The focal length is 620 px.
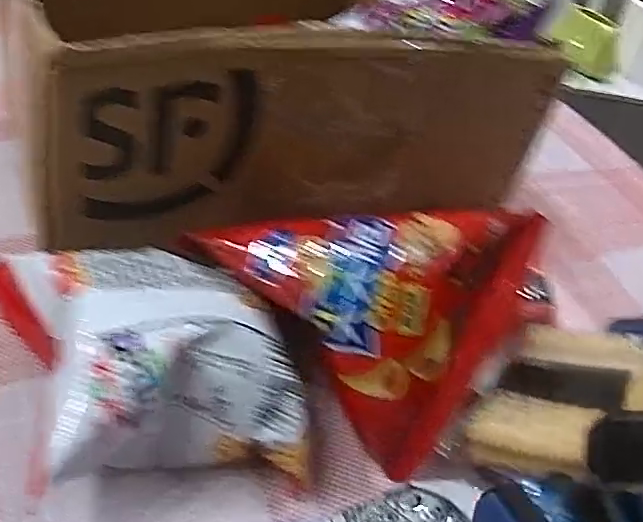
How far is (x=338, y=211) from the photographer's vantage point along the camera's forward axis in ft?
0.75

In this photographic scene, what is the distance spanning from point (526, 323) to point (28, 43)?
189mm

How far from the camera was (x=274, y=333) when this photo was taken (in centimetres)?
17.0

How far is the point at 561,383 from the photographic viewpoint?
0.581 ft

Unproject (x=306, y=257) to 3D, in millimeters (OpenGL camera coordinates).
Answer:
(-4, 1, -175)

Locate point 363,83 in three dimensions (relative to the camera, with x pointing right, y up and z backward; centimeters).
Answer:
(1.4, 5.6, -19.1)

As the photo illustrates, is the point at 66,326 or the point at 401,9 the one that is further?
the point at 401,9

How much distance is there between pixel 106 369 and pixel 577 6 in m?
0.94

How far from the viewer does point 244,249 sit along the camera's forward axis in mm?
178

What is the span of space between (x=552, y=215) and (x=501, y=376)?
0.17 meters

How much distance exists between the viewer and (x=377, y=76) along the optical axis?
19.1cm

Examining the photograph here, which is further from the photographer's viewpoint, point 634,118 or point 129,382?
point 634,118

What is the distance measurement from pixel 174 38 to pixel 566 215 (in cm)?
25.1

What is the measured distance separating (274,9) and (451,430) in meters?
0.24

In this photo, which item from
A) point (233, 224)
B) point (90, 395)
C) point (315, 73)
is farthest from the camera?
point (233, 224)

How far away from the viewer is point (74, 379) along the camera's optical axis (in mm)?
138

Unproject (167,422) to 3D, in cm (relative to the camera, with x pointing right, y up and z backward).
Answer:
(-4.0, -4.2, -15.4)

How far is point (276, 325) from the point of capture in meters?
0.17

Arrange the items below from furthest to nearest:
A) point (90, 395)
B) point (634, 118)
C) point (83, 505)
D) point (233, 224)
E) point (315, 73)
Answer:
point (634, 118)
point (233, 224)
point (315, 73)
point (83, 505)
point (90, 395)

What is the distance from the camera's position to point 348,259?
0.17 metres

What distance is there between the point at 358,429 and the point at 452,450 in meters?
0.03

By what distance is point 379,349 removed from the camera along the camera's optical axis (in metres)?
0.17

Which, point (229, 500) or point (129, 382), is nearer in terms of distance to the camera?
point (129, 382)
